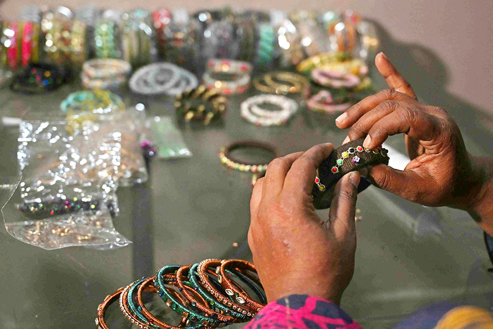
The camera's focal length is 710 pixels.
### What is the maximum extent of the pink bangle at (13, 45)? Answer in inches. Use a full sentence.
Measured along its longest side, the pink bangle at (13, 45) is about 3 inches.

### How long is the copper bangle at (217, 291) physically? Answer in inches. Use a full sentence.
Judging from the image, the copper bangle at (217, 291) is about 2 inches long.

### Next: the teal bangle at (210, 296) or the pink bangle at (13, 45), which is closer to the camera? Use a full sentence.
Of the teal bangle at (210, 296) and the pink bangle at (13, 45), the one in front from the camera's view is the teal bangle.

